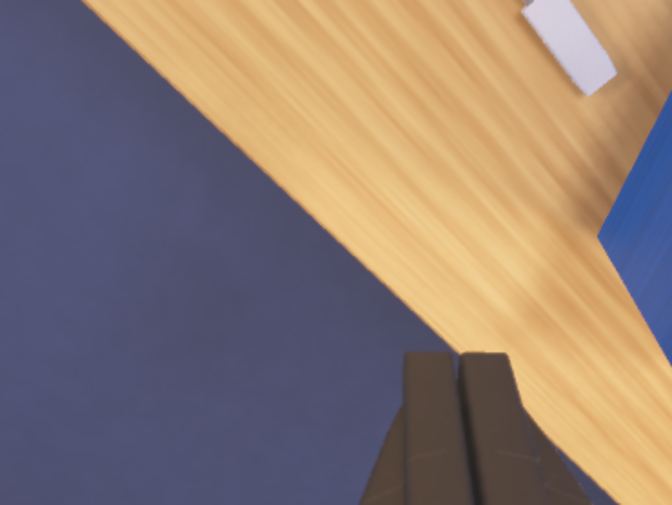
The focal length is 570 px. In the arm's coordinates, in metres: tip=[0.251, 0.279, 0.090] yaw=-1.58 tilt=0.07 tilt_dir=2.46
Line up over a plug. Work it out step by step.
Plug: at (565, 31)
Where the gripper would land: (442, 159)
Offset right in the image ≈ 0.036 m
Offset up in the image ≈ 0.043 m
Image right, in the arm's axes = (cos(yaw), sin(yaw)) = (cos(-1.58), sin(-1.58)) = (-0.009, -1.000)
Image up, in the arm's axes = (-sin(yaw), cos(yaw)) = (1.000, -0.009)
Move = offset right × image right + offset up × image up = 0.036 × (-0.009, -1.000) + 0.043 × (1.000, -0.009) = (0.043, -0.036) m
Goal = tip + move = (0.251, 0.279) + (0.043, -0.036) = (0.294, 0.243) m
Distance to move = √(0.043² + (-0.036)²) = 0.056 m
Already lined up (within 0.02 m)? 0.056 ≥ 0.02, so no
